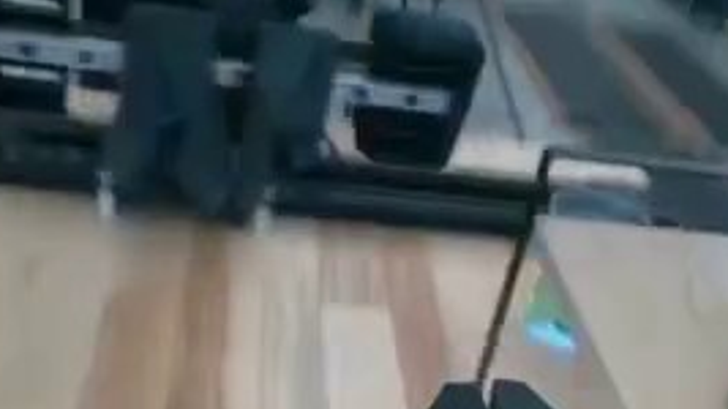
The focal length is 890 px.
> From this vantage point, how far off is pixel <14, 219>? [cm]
59.1 centimetres
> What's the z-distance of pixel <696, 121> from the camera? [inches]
129.9 inches
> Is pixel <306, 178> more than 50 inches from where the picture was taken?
Nope
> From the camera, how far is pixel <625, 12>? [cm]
419.0 centimetres
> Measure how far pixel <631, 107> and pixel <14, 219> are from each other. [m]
3.010 metres
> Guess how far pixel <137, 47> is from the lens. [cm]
32.1 centimetres
